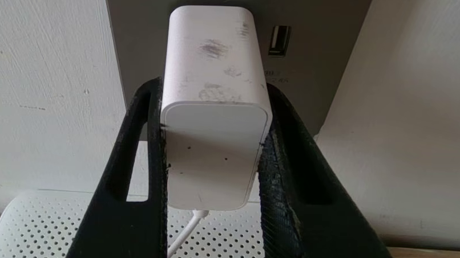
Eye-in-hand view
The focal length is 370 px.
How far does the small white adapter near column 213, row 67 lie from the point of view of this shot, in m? 0.105 m
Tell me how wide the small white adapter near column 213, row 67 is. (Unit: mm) 29 mm
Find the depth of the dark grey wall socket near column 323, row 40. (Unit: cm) 13.1 cm
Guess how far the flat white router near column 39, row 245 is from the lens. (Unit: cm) 22.6 cm
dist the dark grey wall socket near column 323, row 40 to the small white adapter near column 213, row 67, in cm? 5.1 cm
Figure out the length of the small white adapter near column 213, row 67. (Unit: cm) 7.1 cm
